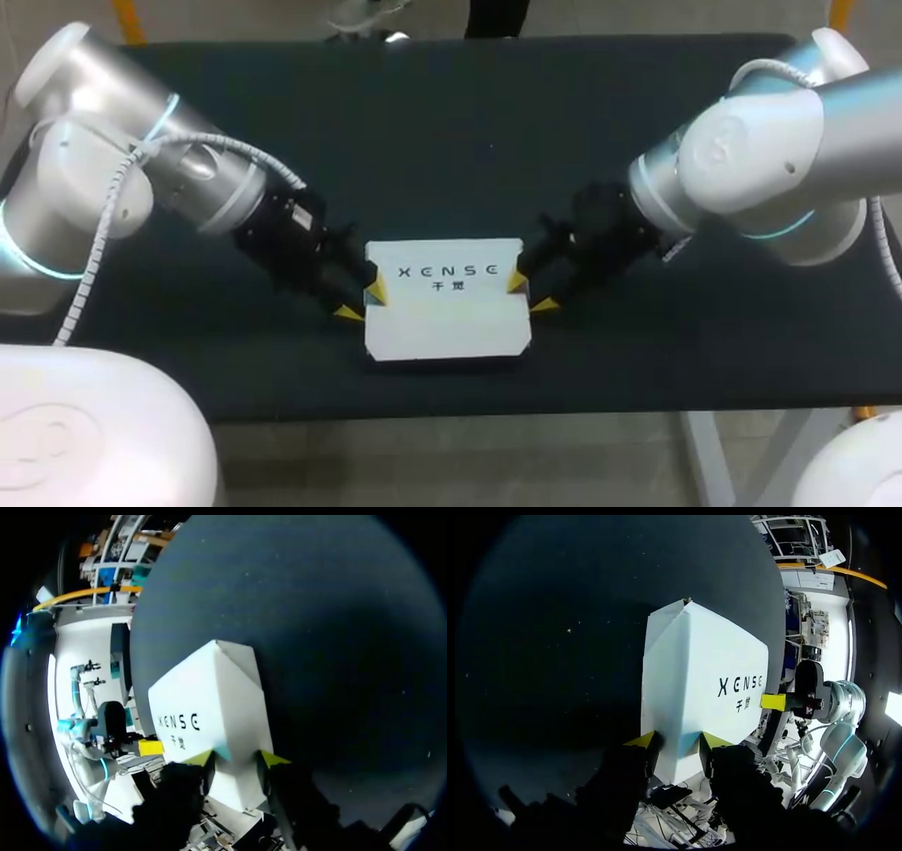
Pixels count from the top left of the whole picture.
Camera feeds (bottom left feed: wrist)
<question>Please tell me the depth of point (284,601) as seen from the camera.</question>
<answer>Depth: 9.3 cm.</answer>
<question>I need the actual distance from the box at (210,700) to point (284,601), not the on-screen one.</question>
<answer>Around 9.6 cm, point to point.</answer>
<question>Depth estimate for the box at (210,700), please.</question>
<answer>The box at (210,700) sits about 10.2 cm away.</answer>
